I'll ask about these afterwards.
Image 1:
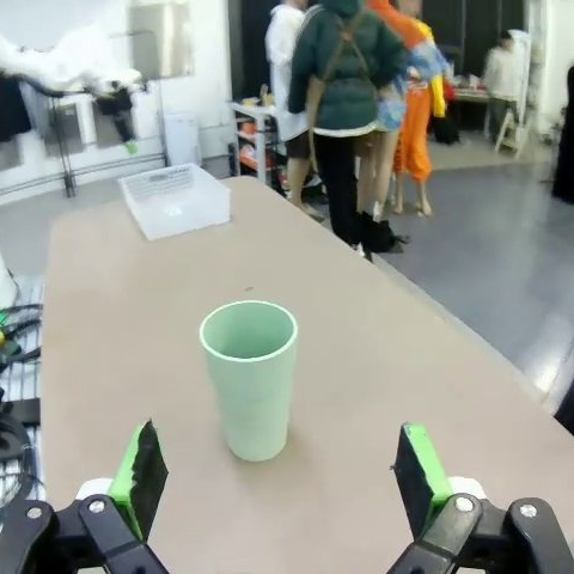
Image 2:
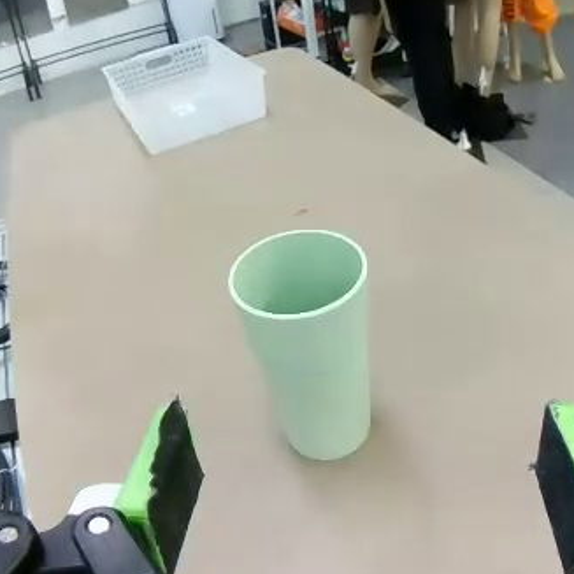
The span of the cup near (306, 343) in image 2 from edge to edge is 7 cm.
